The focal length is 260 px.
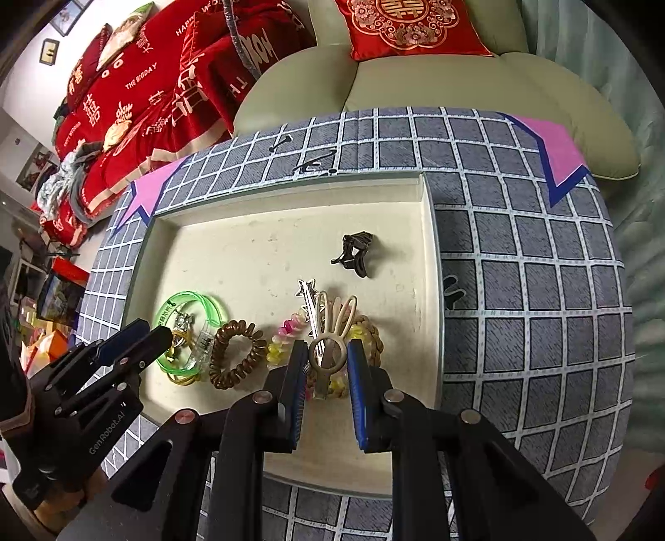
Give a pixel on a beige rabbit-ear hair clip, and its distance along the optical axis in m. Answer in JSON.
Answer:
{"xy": [333, 328], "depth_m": 0.138}

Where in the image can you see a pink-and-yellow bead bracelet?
[278, 337]

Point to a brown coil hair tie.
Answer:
(234,353)

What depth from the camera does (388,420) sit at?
70 mm

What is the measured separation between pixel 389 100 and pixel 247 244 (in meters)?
0.416

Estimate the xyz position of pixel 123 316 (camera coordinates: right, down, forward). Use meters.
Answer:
(-0.219, 0.035, 0.212)

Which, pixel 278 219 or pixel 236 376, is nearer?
pixel 236 376

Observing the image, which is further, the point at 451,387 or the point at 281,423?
the point at 451,387

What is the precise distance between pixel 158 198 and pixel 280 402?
15.34 inches

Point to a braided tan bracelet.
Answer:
[370,329]

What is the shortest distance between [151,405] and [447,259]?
31.0 centimetres

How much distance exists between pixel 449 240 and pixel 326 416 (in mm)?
155

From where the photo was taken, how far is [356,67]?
485 mm

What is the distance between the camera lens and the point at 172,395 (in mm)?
199

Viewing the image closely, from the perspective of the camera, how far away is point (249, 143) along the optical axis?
28.8 cm

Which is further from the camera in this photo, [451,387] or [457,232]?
[457,232]

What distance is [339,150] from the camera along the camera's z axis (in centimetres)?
23.4

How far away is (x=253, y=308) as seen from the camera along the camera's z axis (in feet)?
0.658

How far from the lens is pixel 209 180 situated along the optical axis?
0.938ft

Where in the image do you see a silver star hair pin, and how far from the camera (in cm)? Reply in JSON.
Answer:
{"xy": [309, 308], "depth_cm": 16.5}

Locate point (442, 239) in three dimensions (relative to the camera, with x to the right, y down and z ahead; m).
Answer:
(0.088, -0.034, 0.178)

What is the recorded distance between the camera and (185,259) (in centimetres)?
24.6
